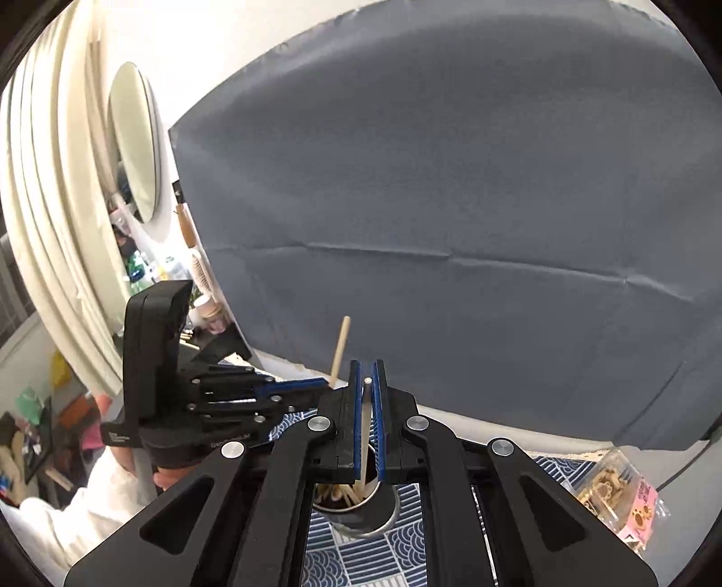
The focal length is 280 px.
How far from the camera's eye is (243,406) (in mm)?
170

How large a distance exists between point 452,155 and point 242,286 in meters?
0.505

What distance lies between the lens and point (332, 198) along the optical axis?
0.334m

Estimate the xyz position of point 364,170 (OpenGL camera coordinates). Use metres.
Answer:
(0.004, 0.146, -0.292)

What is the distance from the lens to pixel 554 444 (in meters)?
0.343

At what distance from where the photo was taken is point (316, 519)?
1.089ft

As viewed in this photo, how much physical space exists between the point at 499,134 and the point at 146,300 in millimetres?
295

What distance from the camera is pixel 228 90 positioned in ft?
1.005

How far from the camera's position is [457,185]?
0.248m

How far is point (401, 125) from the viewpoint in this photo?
0.241 metres

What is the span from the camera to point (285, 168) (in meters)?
0.344

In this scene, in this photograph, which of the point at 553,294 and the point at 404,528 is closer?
the point at 553,294

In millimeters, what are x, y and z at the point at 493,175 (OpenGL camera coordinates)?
(126, 118, -223)

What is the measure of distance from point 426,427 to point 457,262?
249mm

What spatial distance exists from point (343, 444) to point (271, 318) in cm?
54.5

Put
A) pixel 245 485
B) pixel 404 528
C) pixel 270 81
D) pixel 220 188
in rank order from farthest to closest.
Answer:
pixel 220 188
pixel 404 528
pixel 270 81
pixel 245 485

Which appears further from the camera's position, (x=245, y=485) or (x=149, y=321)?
(x=149, y=321)
